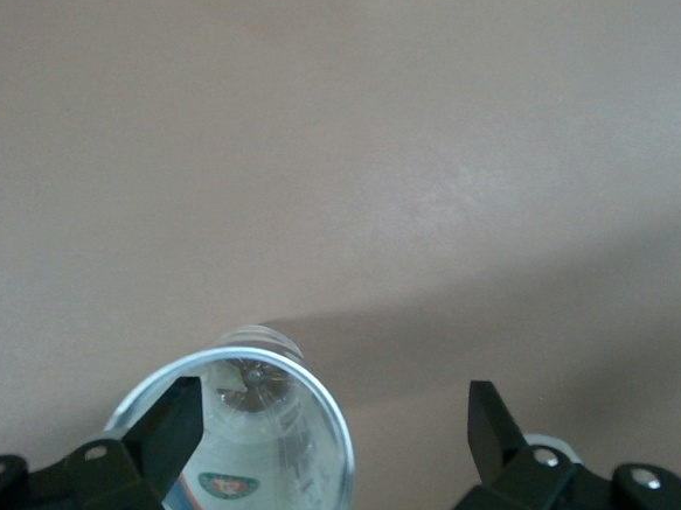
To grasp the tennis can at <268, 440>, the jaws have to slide left.
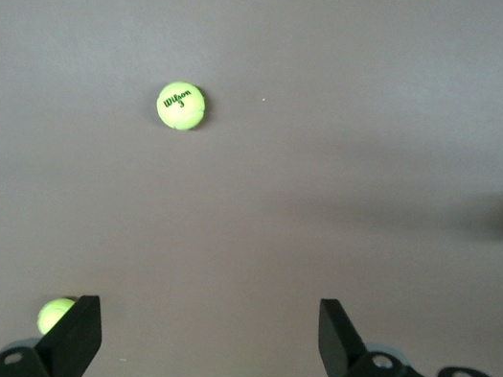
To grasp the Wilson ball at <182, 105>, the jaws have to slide left.
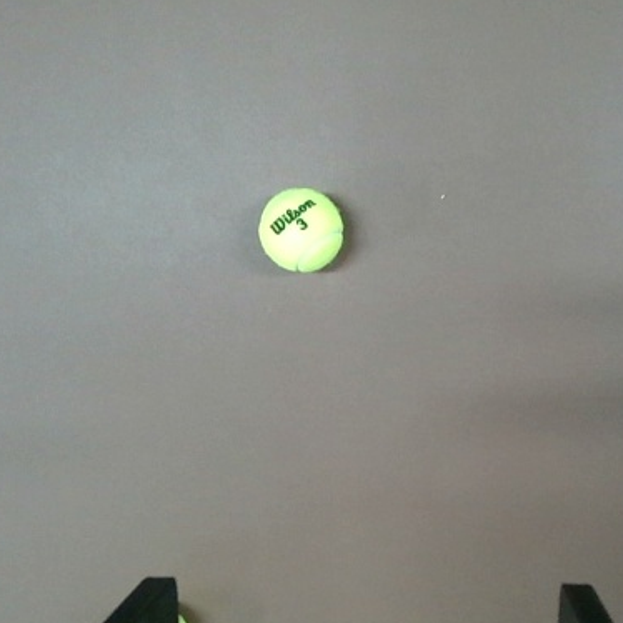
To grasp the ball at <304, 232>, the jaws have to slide left.
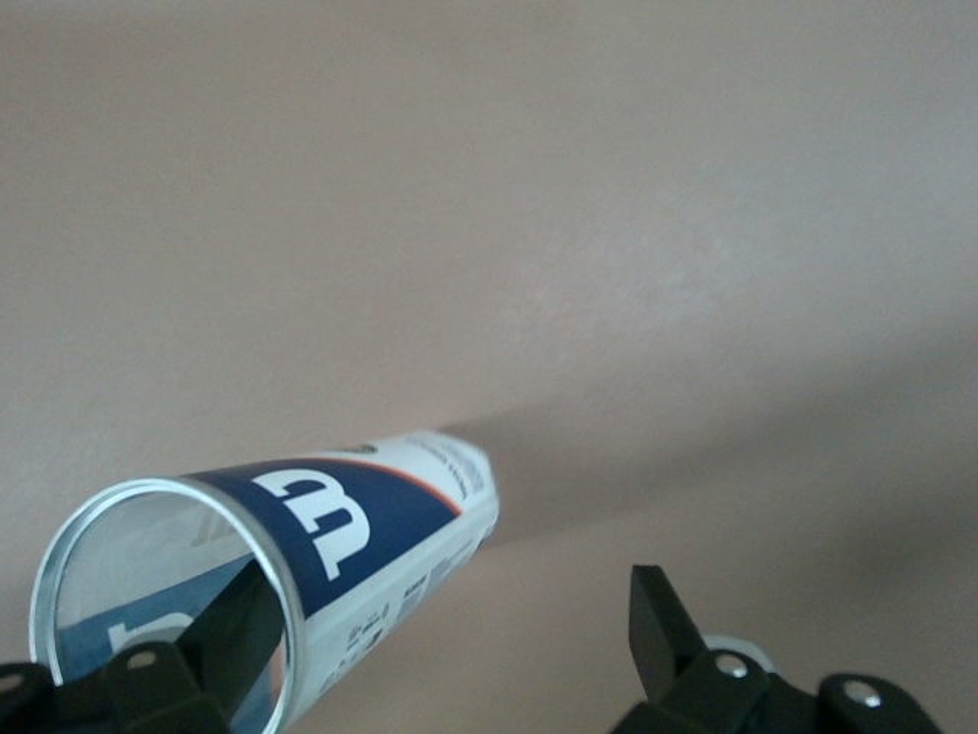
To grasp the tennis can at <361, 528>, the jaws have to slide left.
